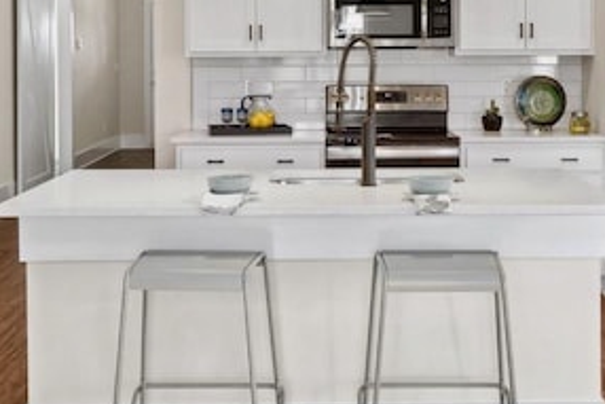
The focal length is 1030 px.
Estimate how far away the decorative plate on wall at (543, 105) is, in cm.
602.3
